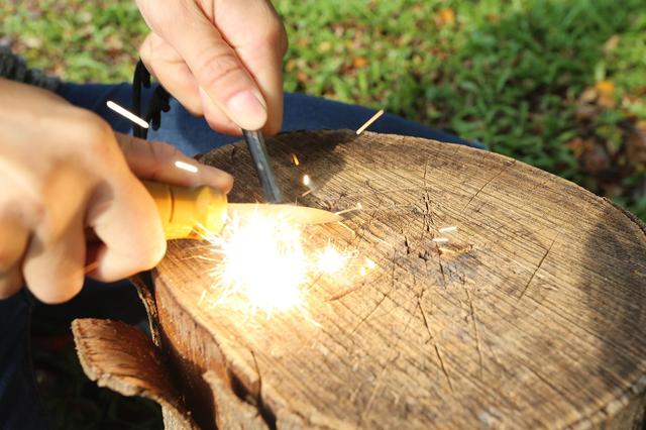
Prompt: Give me the difference in range between the surface at <87, 309> and the yellow knife handle at <189, 210>, the first being farther. A rough figure will do.
Response: 24 centimetres

Prompt: Give me the difference in range between the surface at <221, 22> and the surface at <251, 347>, the first being farther. A rough figure will do.
Response: 12 centimetres

Prompt: Give me the difference in range between the ferrocerium rod at <262, 166> and the surface at <71, 149>, the first being farther. A rough figure will do.
Response: 11 centimetres

Prompt: Can you estimate how far the ferrocerium rod at <262, 166> is from the yellow knife handle at <189, 210>? A rough figure will do.
Response: 7 centimetres

Prompt: Calculate the distance from the surface at <221, 22> to the surface at <251, 347>. A rough figure will do.
Response: 20 centimetres

Prompt: Between the surface at <71, 149> and the surface at <87, 309>, how far is it? A rough figure will do.
Response: 32 centimetres

